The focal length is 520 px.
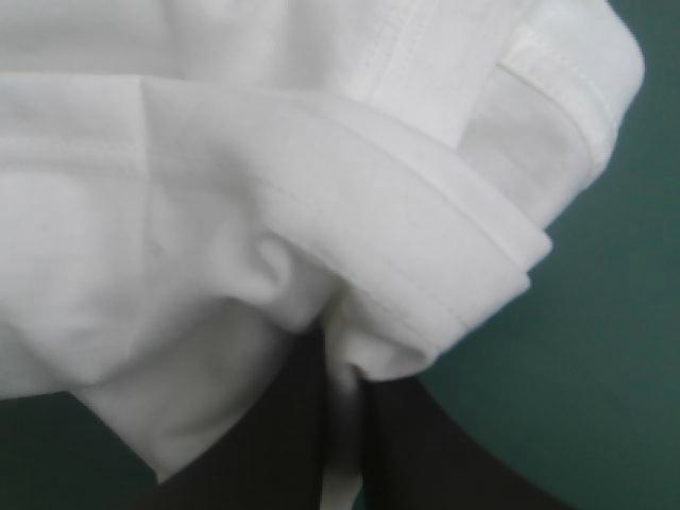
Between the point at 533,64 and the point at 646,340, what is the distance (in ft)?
0.303

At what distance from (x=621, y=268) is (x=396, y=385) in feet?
0.320

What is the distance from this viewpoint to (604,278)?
15.6 cm

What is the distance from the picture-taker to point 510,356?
0.530 ft

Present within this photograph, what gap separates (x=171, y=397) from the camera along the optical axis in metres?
0.119

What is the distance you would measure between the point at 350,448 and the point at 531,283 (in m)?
0.083

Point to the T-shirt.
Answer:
(267, 182)

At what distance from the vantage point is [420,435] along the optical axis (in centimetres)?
7.7

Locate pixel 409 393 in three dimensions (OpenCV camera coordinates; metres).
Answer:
(0.012, 0.028, 0.090)

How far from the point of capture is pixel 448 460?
7.1cm

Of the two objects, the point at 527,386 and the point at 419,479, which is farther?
the point at 527,386

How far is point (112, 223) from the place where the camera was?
0.111 meters

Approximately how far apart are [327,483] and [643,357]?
0.352 feet

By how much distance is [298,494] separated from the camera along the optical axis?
62 mm

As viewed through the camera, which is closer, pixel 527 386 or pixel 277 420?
pixel 277 420

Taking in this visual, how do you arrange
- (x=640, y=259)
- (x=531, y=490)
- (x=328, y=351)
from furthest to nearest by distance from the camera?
(x=640, y=259)
(x=328, y=351)
(x=531, y=490)

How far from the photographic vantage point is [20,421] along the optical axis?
174mm

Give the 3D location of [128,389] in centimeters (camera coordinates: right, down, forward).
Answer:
(-4.7, 3.6, 11.9)
